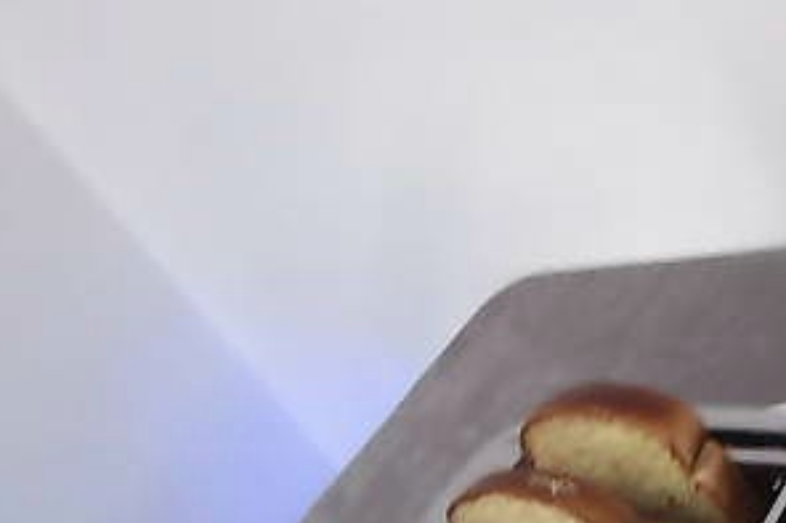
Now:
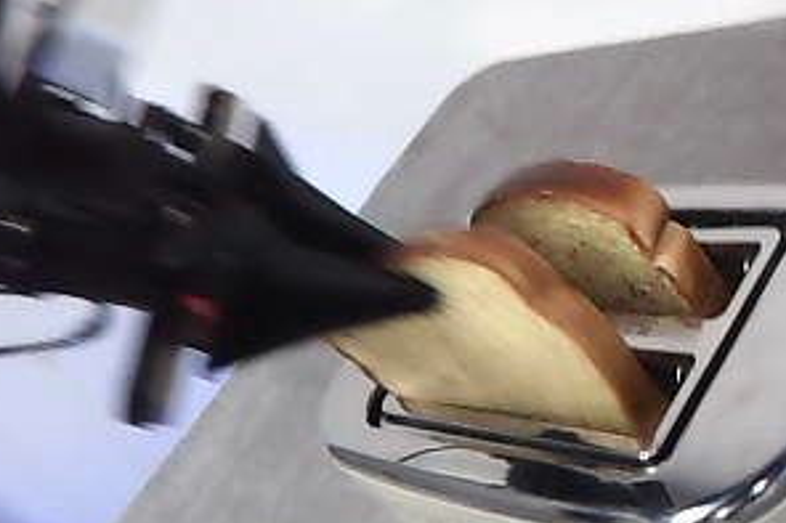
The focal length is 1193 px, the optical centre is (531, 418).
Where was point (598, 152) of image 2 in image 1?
[628, 361]
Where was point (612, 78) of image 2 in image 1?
[641, 293]
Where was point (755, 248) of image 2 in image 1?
out of view
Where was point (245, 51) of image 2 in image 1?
[293, 254]
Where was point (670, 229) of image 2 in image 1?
[708, 448]
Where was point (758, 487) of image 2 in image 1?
out of view
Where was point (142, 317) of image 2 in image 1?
moved
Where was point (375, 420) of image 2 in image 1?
out of view
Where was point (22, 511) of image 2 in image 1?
out of view
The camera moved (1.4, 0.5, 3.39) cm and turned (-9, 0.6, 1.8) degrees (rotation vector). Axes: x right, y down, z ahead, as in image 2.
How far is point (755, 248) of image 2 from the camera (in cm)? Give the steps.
In image 1: out of view, so can't triangulate
Estimated depth ≈ 43.4 cm
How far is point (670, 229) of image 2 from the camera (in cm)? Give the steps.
In image 1: (708, 448)
Lens distortion: small
Without the rotation = (708, 448) rotated by (9, -0.6, -1.8) degrees = (695, 254)
Disparity in x = 695 - 670 = 25 px
Pixels from centre = 695 - 531 = 164 px
Depth = (focal length · move right - pixels from centre · move ahead) / disparity = (1193 · 1.4 - 164 · 3.39) / 25 = (1670.2 - 555.96) / 25 = 1114.24 / 25 = 44.6 cm
